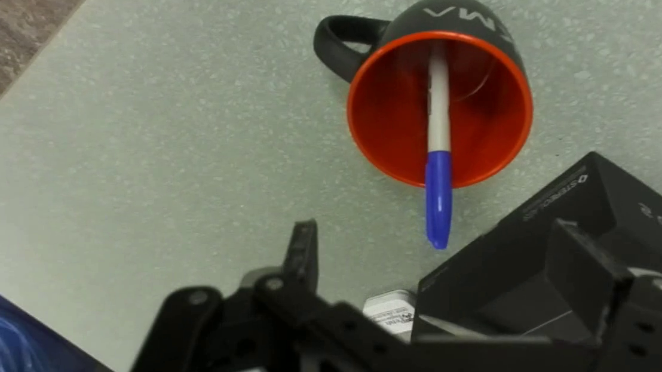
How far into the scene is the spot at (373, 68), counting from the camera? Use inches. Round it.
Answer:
9 inches
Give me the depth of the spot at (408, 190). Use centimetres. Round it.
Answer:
36 centimetres
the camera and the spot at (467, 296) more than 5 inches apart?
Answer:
yes
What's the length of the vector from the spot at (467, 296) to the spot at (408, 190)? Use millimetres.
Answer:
95 millimetres
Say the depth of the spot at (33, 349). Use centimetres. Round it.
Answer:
131 centimetres
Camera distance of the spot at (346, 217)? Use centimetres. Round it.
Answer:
40 centimetres
